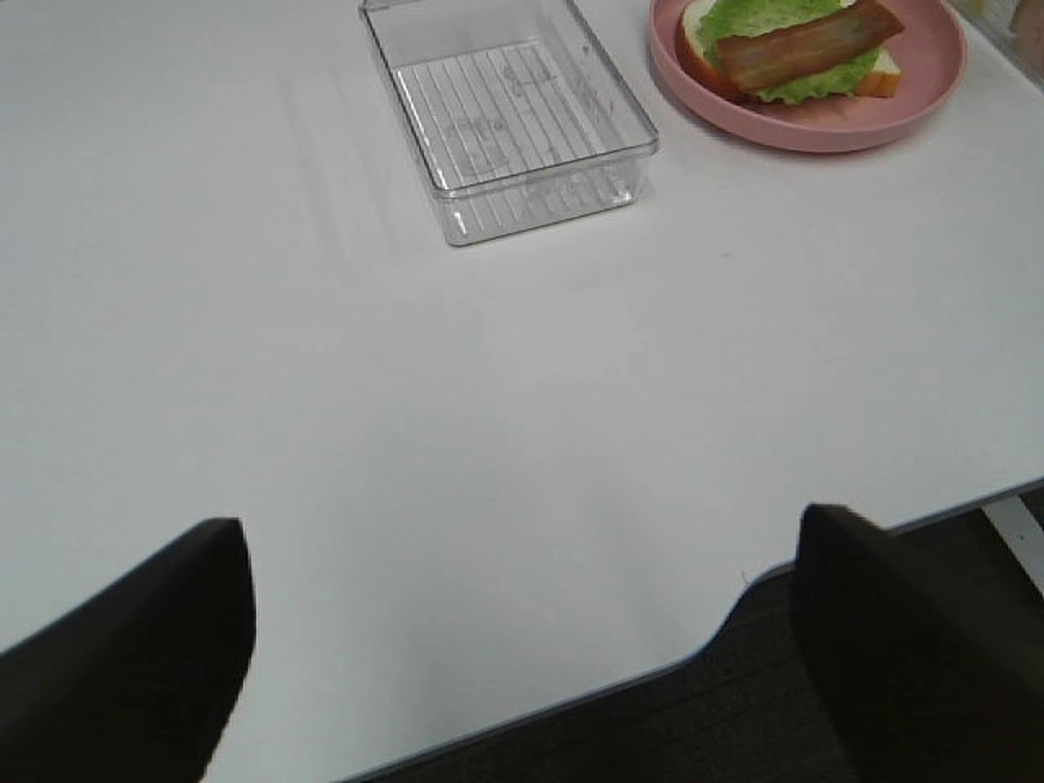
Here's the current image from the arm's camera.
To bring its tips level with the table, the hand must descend 23.3 cm.
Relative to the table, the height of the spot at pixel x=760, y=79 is 3.1 cm.
